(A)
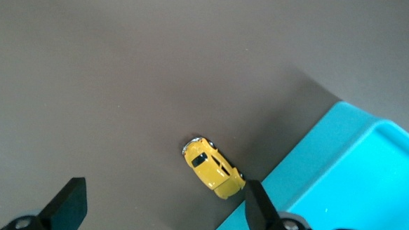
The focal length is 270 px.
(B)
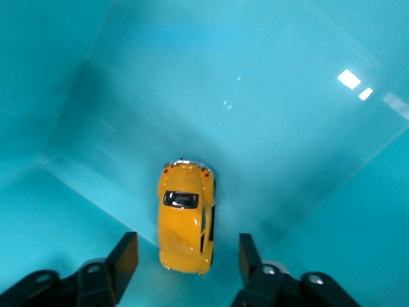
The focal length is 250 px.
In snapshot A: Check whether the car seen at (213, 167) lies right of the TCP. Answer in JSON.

{"value": true}

